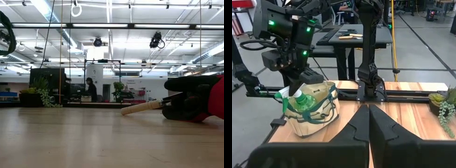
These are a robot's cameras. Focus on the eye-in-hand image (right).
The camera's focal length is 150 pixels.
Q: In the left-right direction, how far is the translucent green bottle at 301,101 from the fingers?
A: left by 178 millimeters
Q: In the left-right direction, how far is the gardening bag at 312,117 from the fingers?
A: left by 142 millimeters
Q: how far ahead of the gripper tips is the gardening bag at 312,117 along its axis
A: about 321 millimeters
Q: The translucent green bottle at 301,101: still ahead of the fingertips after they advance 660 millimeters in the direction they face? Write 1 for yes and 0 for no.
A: 0
